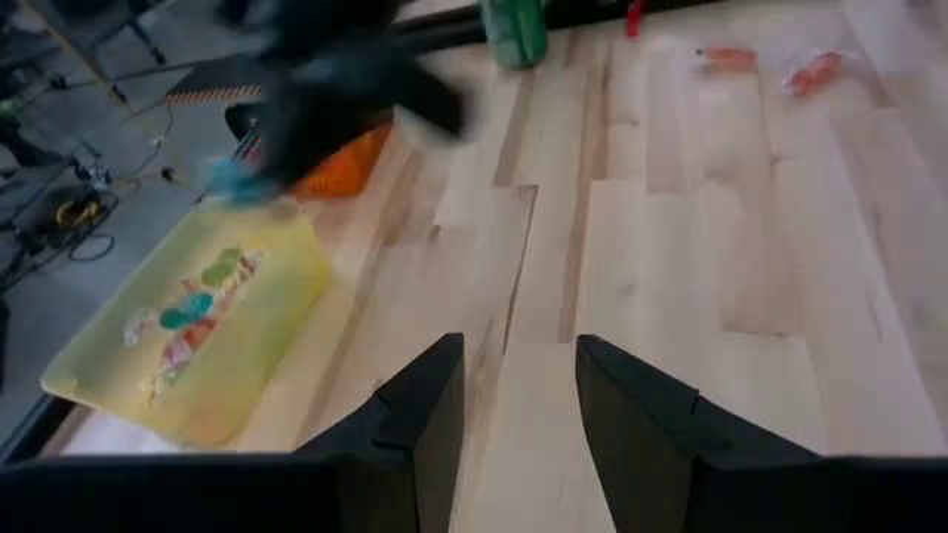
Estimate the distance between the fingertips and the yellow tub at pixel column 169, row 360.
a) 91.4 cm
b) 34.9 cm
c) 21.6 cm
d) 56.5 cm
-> b) 34.9 cm
